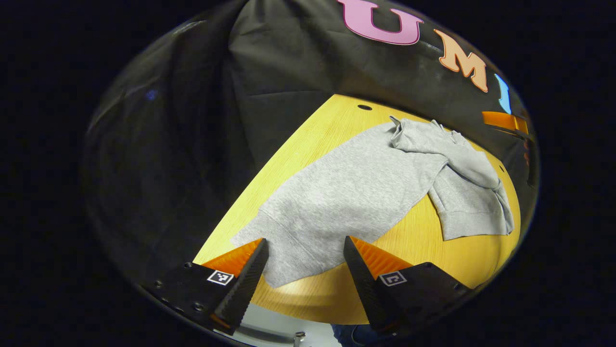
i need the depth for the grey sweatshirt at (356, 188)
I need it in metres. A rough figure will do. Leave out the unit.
0.21
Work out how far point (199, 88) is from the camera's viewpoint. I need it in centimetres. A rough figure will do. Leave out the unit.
29
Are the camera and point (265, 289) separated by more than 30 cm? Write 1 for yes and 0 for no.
0
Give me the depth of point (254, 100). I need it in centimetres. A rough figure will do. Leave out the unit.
50
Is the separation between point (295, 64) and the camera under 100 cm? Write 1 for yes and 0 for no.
1
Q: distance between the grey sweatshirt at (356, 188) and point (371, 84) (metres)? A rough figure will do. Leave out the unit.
0.52
